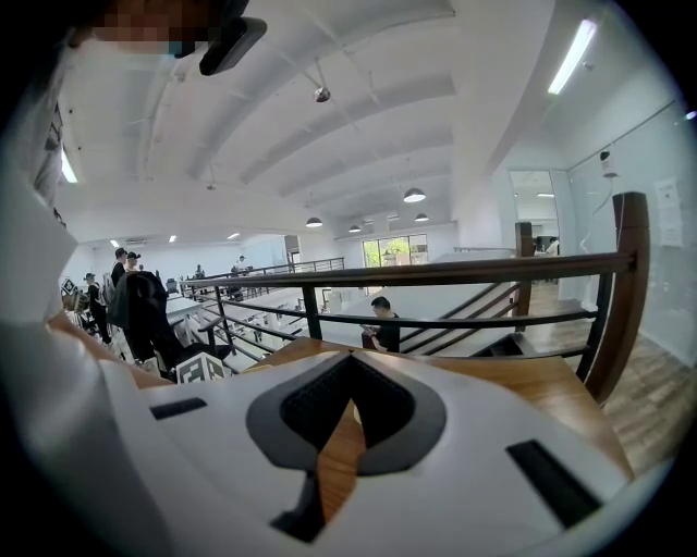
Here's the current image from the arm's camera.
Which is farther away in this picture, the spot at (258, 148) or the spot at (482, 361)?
the spot at (258, 148)
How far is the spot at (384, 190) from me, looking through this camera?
5.50 metres
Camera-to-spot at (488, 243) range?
2.92 metres
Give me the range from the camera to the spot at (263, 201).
5.13 metres
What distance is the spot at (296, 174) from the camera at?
4.56 metres
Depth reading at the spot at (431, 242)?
5.30 metres
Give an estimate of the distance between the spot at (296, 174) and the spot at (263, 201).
1.62 metres
